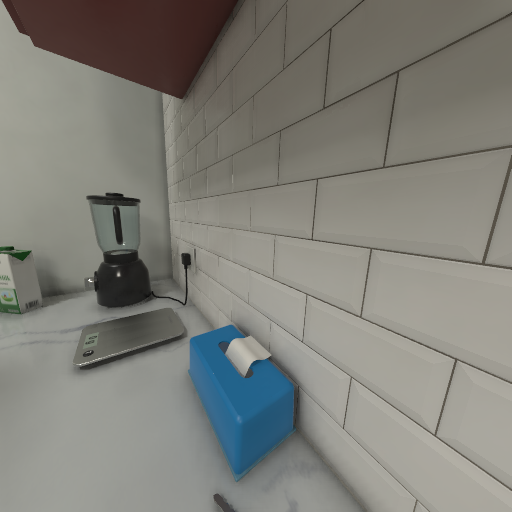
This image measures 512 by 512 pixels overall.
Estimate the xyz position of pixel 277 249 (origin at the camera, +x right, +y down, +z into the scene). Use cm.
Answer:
(3.3, -1.0, 29.5)

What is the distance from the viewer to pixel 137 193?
81.7 centimetres

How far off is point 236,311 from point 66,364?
1.226 feet

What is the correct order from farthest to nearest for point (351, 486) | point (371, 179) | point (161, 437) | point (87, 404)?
point (87, 404)
point (161, 437)
point (351, 486)
point (371, 179)

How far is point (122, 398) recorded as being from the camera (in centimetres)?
33.4

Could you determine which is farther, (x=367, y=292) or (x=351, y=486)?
(x=351, y=486)

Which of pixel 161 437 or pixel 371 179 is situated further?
pixel 161 437

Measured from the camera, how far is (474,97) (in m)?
0.123

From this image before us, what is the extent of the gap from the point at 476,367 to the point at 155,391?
43.6 centimetres

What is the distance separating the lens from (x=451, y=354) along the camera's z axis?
14.5 cm

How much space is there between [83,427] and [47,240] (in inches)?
27.93

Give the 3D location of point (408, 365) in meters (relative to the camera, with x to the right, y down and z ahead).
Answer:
(0.134, 0.096, 0.167)

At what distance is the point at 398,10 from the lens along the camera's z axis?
0.494 ft

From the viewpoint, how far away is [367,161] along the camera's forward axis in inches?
7.06

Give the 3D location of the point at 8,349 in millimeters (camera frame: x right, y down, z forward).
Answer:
(-573, 217, 442)

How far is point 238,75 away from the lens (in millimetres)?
336

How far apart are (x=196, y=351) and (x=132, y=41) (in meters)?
0.637

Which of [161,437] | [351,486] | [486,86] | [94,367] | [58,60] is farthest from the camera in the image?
[58,60]

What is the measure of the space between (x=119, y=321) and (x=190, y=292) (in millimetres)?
234

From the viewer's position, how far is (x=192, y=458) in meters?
0.255

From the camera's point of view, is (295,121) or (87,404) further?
(87,404)

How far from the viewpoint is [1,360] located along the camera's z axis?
0.409m

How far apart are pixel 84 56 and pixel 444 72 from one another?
692mm
